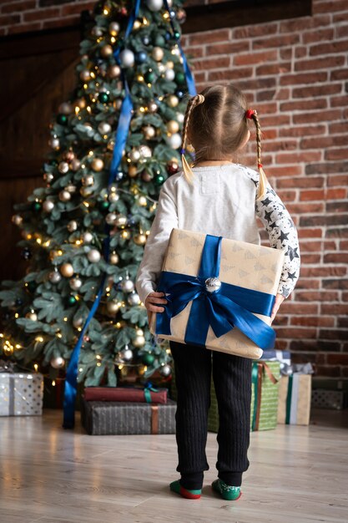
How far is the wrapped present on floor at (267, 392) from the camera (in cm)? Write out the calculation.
Edge pixels: (266, 361), (264, 431)
Real span: about 32.6 cm
Span in the image = sqrt((266 - 264)^2 + (431 - 361)^2) = 70 px
Focal length: about 660 px
Depth = focal length * real span / span in the image = 660 * 32.6 / 70 = 307.4 cm
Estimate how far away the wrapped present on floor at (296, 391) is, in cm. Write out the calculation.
Edge pixels: (304, 364), (301, 425)
Real span: about 30.4 cm
Span in the image = sqrt((304 - 301)^2 + (425 - 364)^2) = 61 px
Depth = focal length * real span / span in the image = 660 * 30.4 / 61 = 328.9 cm
